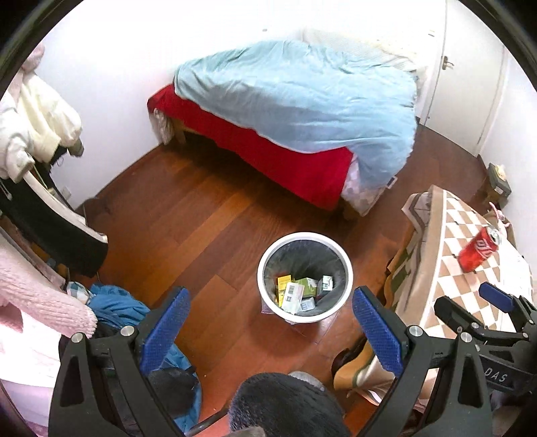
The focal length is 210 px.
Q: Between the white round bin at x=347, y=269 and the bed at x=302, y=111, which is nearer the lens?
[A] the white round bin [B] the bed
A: A
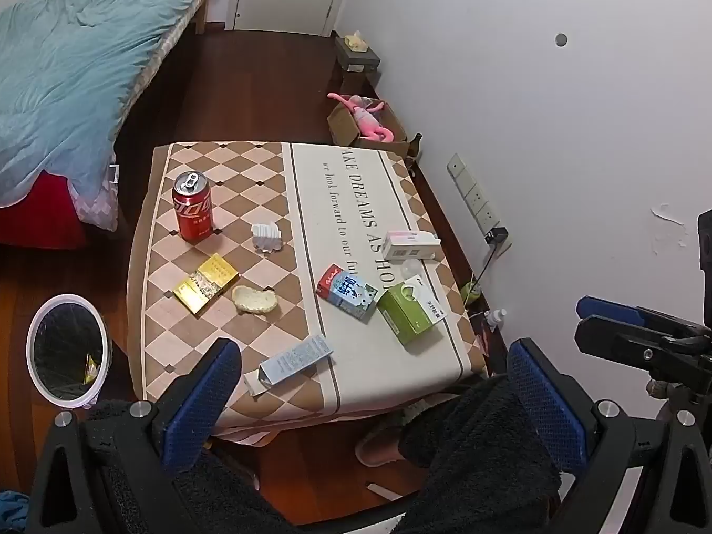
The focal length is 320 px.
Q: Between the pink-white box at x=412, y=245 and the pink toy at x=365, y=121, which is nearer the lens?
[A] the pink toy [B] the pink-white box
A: B
